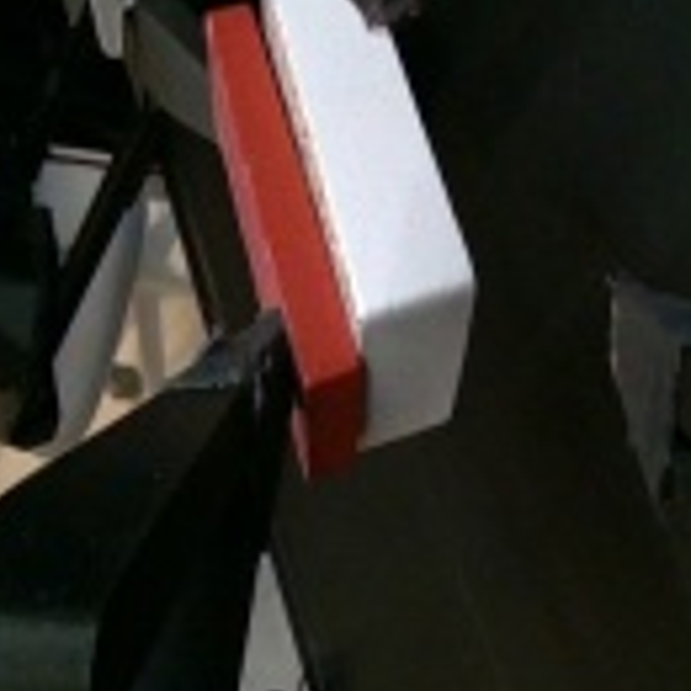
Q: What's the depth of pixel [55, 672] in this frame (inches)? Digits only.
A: 3.0
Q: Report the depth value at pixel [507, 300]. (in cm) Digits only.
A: 38.4
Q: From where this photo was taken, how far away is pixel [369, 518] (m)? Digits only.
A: 0.452
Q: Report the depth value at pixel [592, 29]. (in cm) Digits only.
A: 35.6
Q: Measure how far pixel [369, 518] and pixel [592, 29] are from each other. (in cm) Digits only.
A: 22.0
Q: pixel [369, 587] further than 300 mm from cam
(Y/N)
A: Y
